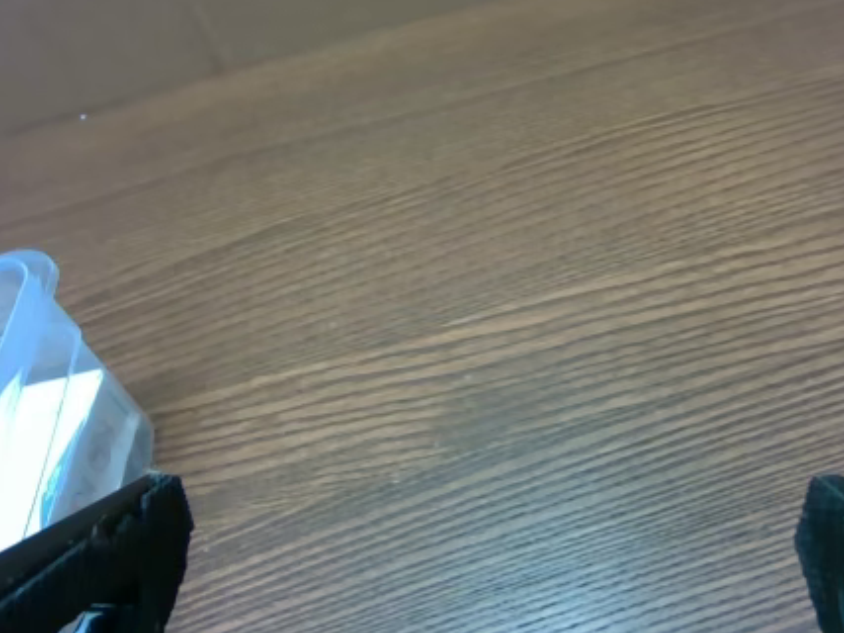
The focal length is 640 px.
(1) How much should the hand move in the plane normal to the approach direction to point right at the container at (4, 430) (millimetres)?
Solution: 186 mm left, 84 mm down.
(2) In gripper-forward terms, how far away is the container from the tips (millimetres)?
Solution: 125 mm.
